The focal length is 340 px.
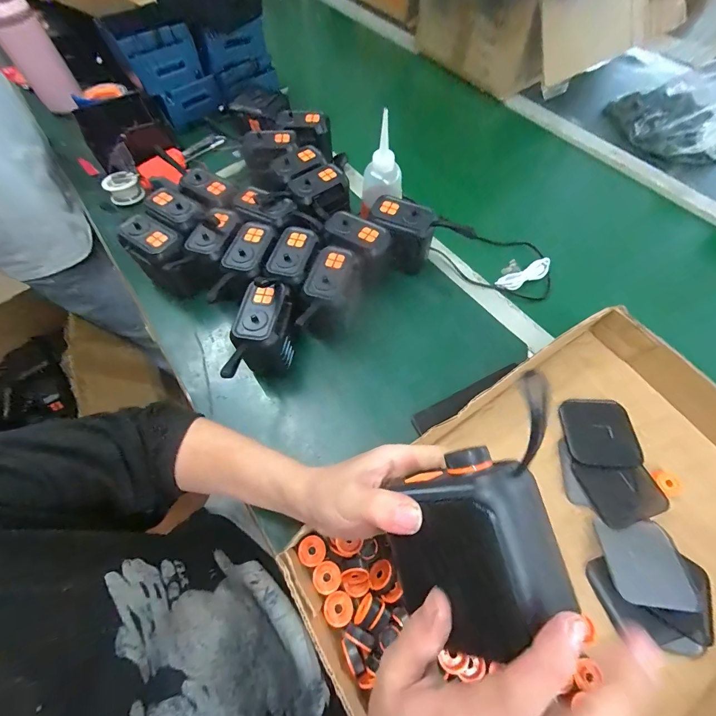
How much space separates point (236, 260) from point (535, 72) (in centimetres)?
78.7

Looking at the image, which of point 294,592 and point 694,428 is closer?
point 294,592

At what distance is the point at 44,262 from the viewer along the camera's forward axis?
1.969 ft

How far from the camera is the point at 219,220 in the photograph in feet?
1.424

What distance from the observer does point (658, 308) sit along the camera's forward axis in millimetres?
746

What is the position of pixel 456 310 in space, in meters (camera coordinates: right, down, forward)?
(0.138, -0.066, 0.475)

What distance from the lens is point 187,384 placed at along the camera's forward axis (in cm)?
43.0

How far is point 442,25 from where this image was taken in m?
0.797

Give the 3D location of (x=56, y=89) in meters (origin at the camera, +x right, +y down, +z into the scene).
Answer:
(-0.597, -0.531, 0.672)

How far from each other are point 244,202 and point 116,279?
0.357 m

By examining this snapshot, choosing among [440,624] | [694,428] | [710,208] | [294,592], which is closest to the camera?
[440,624]

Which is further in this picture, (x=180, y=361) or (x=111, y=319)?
(x=111, y=319)

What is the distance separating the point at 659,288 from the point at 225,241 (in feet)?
2.855

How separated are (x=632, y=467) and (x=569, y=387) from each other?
0.330ft

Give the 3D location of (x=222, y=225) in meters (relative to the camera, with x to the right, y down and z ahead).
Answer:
(-0.173, -0.171, 0.436)

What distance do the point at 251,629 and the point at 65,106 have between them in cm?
101.8

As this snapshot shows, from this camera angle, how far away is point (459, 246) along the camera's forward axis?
54.4 centimetres

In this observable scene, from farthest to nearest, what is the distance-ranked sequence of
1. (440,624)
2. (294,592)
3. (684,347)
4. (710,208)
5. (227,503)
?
(684,347) → (710,208) → (227,503) → (294,592) → (440,624)

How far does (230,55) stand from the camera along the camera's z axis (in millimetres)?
631

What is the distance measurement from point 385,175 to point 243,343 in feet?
1.053

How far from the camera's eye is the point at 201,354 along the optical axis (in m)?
0.453

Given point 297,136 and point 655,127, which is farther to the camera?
point 655,127

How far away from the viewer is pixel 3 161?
21.01 inches
